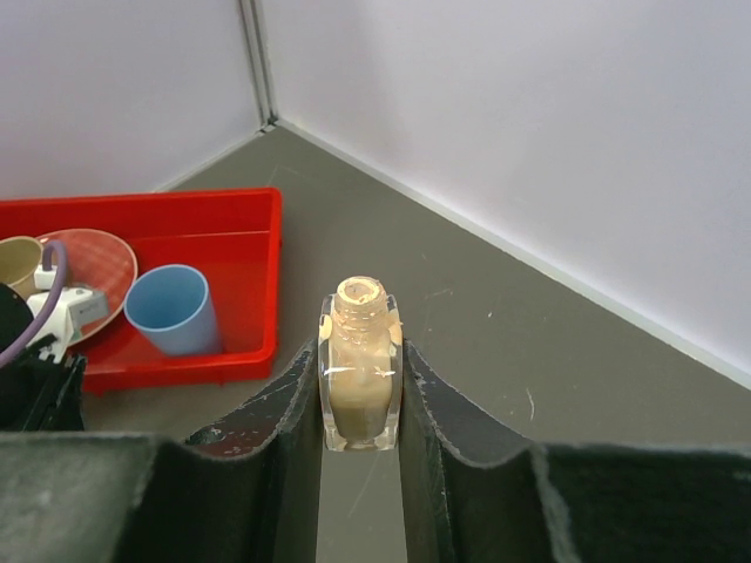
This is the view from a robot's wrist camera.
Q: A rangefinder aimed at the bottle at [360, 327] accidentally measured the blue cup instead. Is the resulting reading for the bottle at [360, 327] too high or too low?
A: Too high.
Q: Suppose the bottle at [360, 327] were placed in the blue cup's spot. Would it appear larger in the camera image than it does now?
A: No.
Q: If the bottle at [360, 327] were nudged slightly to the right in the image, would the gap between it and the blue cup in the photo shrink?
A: No.
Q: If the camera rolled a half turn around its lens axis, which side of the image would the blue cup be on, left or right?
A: Right.
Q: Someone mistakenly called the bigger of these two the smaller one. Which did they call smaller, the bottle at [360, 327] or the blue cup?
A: The blue cup.
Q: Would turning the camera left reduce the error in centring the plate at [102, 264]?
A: Yes.
